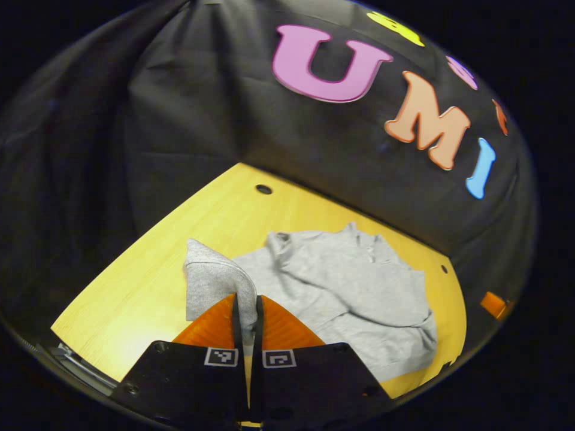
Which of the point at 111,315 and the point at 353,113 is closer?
the point at 111,315

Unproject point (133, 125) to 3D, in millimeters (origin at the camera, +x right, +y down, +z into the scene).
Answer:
(-462, -336, 393)

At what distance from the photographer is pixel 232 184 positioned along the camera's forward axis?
0.533 meters

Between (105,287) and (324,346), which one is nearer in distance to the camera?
(324,346)

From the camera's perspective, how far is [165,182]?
58.1cm

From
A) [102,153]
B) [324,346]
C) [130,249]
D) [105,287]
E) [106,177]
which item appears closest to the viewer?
[324,346]

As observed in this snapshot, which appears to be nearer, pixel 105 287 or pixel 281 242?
pixel 105 287

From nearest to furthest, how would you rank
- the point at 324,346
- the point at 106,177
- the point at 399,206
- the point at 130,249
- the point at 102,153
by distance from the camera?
the point at 324,346 → the point at 130,249 → the point at 102,153 → the point at 106,177 → the point at 399,206

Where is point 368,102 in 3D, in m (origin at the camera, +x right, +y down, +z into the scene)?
(0.263, -0.377, 0.442)

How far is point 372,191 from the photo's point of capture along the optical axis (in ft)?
2.061

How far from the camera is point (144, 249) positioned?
25.3 cm

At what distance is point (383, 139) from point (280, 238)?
18.70 inches

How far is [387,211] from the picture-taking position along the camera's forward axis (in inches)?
25.76

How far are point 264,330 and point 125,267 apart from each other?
0.269 metres

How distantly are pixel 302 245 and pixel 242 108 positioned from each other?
508 mm

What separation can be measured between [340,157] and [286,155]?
180mm

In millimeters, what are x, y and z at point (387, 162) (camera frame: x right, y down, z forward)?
(340, -195, 553)

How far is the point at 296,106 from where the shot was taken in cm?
49.9

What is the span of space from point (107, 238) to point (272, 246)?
0.640 metres

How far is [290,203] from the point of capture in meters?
0.551

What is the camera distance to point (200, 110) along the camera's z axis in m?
0.478

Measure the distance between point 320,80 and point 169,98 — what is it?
461mm

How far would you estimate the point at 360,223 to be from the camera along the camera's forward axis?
0.609m
